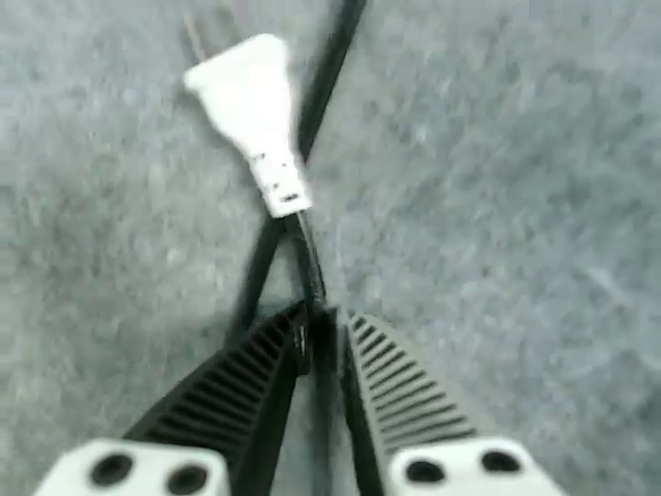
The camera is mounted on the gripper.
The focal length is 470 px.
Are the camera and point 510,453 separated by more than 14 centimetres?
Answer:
no
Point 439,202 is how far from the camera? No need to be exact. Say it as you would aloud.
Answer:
ten centimetres
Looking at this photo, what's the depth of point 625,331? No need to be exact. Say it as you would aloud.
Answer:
nine centimetres
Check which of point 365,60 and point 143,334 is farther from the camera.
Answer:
point 143,334
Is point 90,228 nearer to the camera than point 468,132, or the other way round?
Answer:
point 468,132
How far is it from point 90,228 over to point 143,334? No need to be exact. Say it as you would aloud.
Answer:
three centimetres
